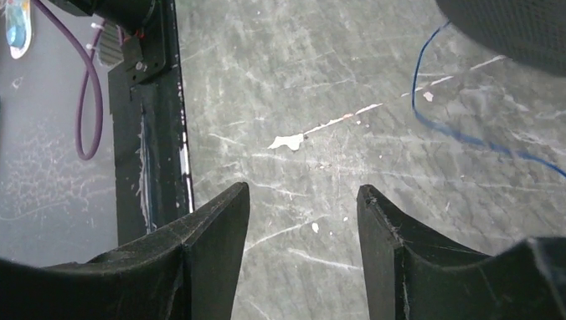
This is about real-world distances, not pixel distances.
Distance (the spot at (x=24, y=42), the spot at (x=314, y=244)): 0.66 m
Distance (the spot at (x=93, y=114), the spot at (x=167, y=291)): 0.51 m
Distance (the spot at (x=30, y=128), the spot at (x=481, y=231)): 0.66 m
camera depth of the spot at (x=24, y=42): 0.67 m
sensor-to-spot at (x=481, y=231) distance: 0.24 m
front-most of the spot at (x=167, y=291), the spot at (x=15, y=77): The spot at (x=167, y=291)
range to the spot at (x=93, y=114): 0.52 m
